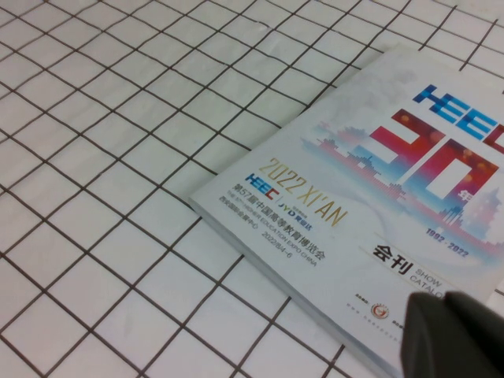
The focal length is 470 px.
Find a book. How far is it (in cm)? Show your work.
Position in the image: (366, 206)
Edge pixels: (309, 109), (482, 301)
Apparent size = √((482 − 309)² + (301 − 109)²) = 258 px
Physical size ≈ 21.5 cm
Distance from the camera = focal length × physical size / apparent size = 470 × 21.5 / 258 = 39.2 cm
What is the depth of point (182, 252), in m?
0.361
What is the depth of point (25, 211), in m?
0.382
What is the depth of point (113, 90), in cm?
46.8
